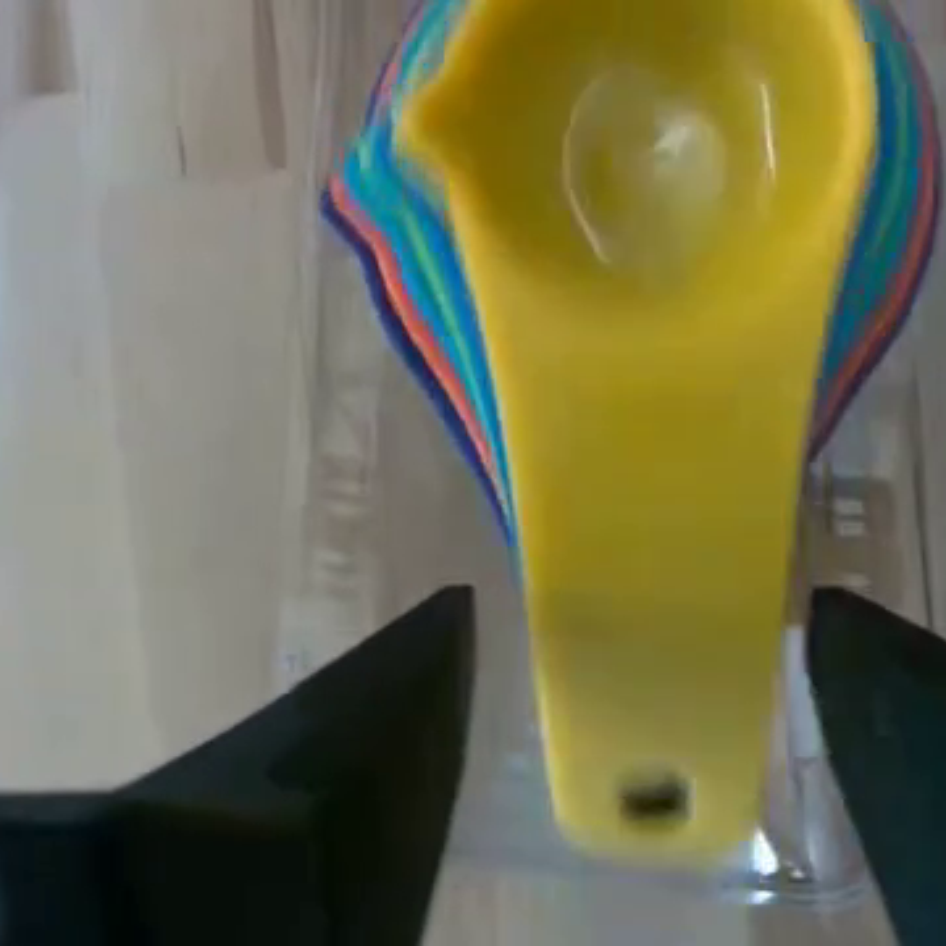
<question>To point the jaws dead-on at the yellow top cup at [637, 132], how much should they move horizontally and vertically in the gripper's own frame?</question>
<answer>It's 0.1 inches to the left and 2.4 inches up.</answer>
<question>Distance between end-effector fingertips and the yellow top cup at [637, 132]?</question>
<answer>My estimate: 2.5 inches.</answer>
